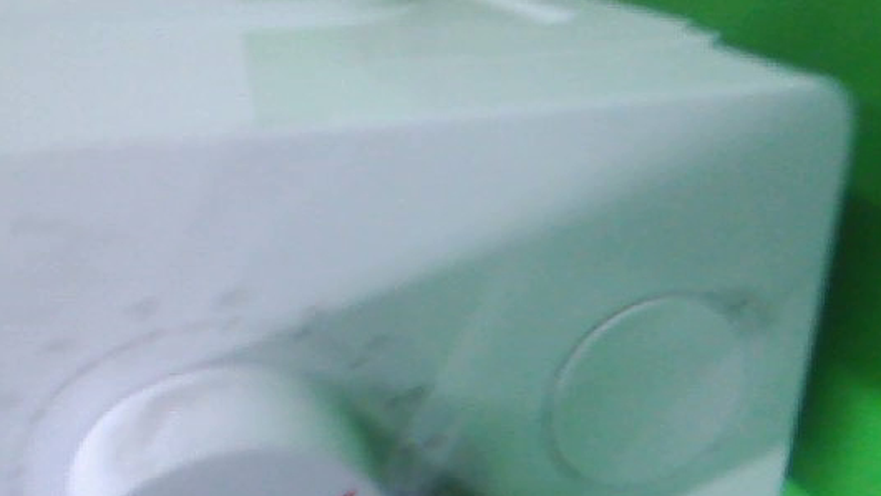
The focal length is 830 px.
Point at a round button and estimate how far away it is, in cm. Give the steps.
Pixel: (649, 389)
Endpoints: (561, 456), (733, 326)
Size in pixels = √((733 - 561)² + (456 - 326)²) = 216 px
Real size ≈ 3.1 cm
Distance from the camera = focal length · real size / size in pixels = 830 · 3.1 / 216 = 11.9 cm
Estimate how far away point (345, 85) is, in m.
0.105
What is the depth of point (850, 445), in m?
0.143
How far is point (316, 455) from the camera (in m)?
0.090
